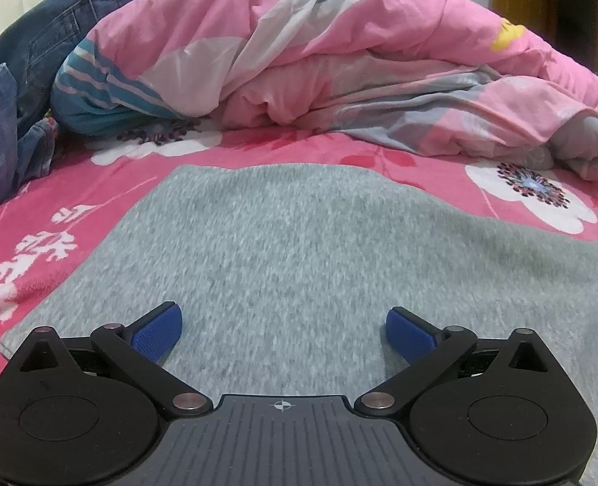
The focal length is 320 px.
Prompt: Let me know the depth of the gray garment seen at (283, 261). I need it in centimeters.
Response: 18.0 centimeters.

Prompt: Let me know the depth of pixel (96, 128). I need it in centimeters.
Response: 35.9 centimeters.

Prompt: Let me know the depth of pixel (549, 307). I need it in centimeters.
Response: 15.4 centimeters.

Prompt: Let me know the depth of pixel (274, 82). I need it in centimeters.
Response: 36.7 centimeters.

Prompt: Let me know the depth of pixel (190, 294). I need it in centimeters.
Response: 15.7 centimeters.

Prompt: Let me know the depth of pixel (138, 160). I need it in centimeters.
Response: 34.3 centimeters.

